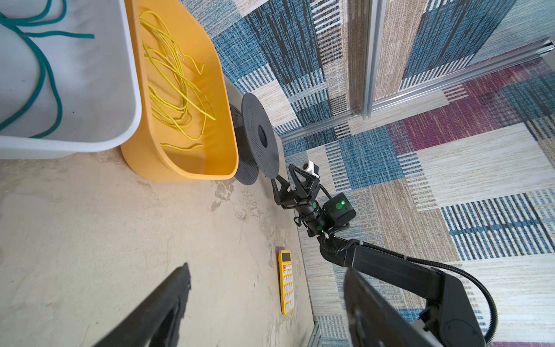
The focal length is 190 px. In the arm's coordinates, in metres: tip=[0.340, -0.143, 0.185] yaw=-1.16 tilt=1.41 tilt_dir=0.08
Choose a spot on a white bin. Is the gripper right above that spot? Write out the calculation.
White bin: at (93, 65)
Spot straight below the gripper: (65, 310)
Error right in the picture ≈ -0.099 m, ignoring height (the point only appears right of the landing spot because of the viewpoint)
Error up in the picture ≈ 0.172 m
Picture right, in the arm's axes = (cos(yaw), sin(yaw)) = (cos(-1.16), sin(-1.16)) = (0.399, -0.917)
Picture up, in the arm's axes = (-sin(yaw), cos(yaw)) = (0.917, 0.399)
Move = error right × picture right + error up × picture up = -0.099 × (0.399, -0.917) + 0.172 × (0.917, 0.399) = (0.118, 0.159) m
New position = tip + move = (0.340, -0.143) + (0.118, 0.159) = (0.458, 0.016) m
Distance to move = √(0.118² + 0.159²) = 0.198 m
Lined up (within 0.02 m)? 0.198 ≥ 0.02, so no
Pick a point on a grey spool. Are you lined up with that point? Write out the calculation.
Grey spool: at (247, 169)
Spot straight below the gripper: (65, 310)
Error right in the picture ≈ 0.217 m
Error up in the picture ≈ 0.307 m
Picture right, in the arm's axes = (cos(yaw), sin(yaw)) = (cos(-1.16), sin(-1.16)) = (0.399, -0.917)
Picture up, in the arm's axes = (-sin(yaw), cos(yaw)) = (0.917, 0.399)
Move = error right × picture right + error up × picture up = 0.217 × (0.399, -0.917) + 0.307 × (0.917, 0.399) = (0.368, -0.076) m
New position = tip + move = (0.340, -0.143) + (0.368, -0.076) = (0.708, -0.219) m
Distance to move = √(0.368² + (-0.076)²) = 0.376 m
Lined up (within 0.02 m)? 0.376 ≥ 0.02, so no
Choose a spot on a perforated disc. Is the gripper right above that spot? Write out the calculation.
Perforated disc: at (264, 157)
Spot straight below the gripper: (65, 310)
Error right in the picture ≈ 0.187 m
Error up in the picture ≈ 0.292 m
Picture right, in the arm's axes = (cos(yaw), sin(yaw)) = (cos(-1.16), sin(-1.16)) = (0.399, -0.917)
Picture up, in the arm's axes = (-sin(yaw), cos(yaw)) = (0.917, 0.399)
Move = error right × picture right + error up × picture up = 0.187 × (0.399, -0.917) + 0.292 × (0.917, 0.399) = (0.342, -0.055) m
New position = tip + move = (0.340, -0.143) + (0.342, -0.055) = (0.682, -0.198) m
Distance to move = √(0.342² + (-0.055)²) = 0.346 m
Lined up (within 0.02 m)? 0.346 ≥ 0.02, so no
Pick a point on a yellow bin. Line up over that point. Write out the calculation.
Yellow bin: at (211, 162)
Spot straight below the gripper: (65, 310)
Error right in the picture ≈ 0.080 m
Error up in the picture ≈ 0.206 m
Picture right, in the arm's axes = (cos(yaw), sin(yaw)) = (cos(-1.16), sin(-1.16)) = (0.399, -0.917)
Picture up, in the arm's axes = (-sin(yaw), cos(yaw)) = (0.917, 0.399)
Move = error right × picture right + error up × picture up = 0.080 × (0.399, -0.917) + 0.206 × (0.917, 0.399) = (0.221, 0.009) m
New position = tip + move = (0.340, -0.143) + (0.221, 0.009) = (0.561, -0.134) m
Distance to move = √(0.221² + 0.009²) = 0.221 m
Lined up already (within 0.02 m)? 0.221 ≥ 0.02, so no
